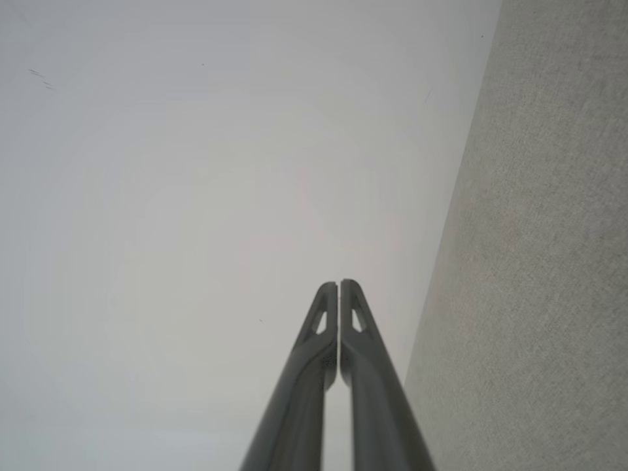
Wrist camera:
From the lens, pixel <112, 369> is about 30.4 inches away.
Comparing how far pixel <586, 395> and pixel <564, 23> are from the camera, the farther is pixel <564, 23>.
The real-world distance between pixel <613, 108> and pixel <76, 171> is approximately 27.7 inches.
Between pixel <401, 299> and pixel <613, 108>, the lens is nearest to pixel <613, 108>.
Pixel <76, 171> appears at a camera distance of 22.6 inches.
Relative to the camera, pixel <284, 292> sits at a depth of 27.0 inches.
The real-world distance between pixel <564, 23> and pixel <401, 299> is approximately 21.7 inches.
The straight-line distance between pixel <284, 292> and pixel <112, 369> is 18.1 inches.
